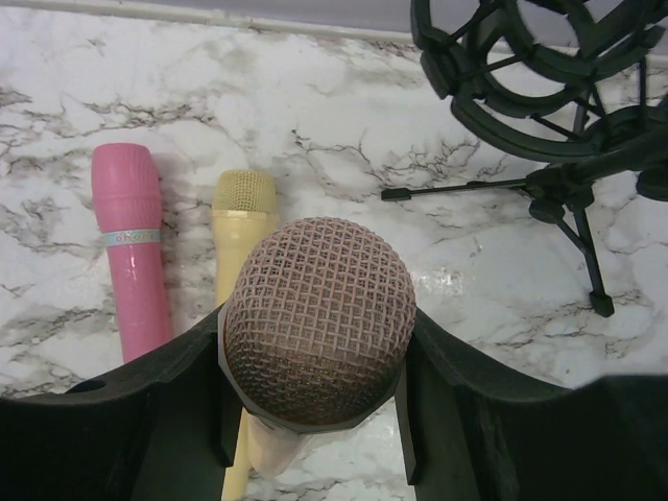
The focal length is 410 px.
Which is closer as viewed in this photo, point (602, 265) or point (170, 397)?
point (170, 397)

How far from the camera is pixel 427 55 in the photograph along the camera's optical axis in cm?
14.0

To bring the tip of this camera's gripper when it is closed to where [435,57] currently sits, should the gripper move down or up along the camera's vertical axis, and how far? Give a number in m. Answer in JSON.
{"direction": "up", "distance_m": 0.086}

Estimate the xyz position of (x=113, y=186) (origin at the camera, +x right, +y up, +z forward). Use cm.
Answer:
(-15.0, 4.5, 27.3)

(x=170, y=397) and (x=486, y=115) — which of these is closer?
(x=170, y=397)

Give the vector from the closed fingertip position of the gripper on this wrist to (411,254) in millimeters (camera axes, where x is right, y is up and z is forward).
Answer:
(65, 19, 173)

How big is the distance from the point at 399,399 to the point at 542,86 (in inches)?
12.03

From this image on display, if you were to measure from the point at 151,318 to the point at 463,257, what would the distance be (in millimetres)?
237

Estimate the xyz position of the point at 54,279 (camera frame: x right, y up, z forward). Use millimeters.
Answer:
(-217, -20, 312)

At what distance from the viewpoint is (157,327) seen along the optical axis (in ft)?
0.943

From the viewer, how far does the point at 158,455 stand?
70 mm

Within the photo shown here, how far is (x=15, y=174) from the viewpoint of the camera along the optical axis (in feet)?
1.026

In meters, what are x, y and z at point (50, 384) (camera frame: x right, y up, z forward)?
(-0.219, -0.101, 0.310)

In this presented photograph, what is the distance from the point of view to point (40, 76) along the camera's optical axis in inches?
12.41

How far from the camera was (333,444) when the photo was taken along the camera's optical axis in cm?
31.7

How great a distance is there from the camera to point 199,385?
9.1 centimetres

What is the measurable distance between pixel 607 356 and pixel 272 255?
32.8 centimetres

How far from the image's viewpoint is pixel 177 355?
0.298ft

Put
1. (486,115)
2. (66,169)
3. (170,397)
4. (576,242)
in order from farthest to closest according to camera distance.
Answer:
(66,169) > (576,242) > (486,115) > (170,397)

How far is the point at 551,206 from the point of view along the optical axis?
0.266m

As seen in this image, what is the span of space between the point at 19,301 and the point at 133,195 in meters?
0.134

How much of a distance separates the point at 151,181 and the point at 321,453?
9.44 inches

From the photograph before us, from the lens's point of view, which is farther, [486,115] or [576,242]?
[576,242]

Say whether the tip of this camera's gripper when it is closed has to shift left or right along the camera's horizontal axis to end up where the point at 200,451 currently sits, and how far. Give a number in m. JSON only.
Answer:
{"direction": "left", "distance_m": 0.025}

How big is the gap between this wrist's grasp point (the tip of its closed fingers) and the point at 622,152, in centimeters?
17.9

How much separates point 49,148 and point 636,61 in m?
0.369

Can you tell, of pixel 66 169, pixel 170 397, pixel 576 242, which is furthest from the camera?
pixel 66 169
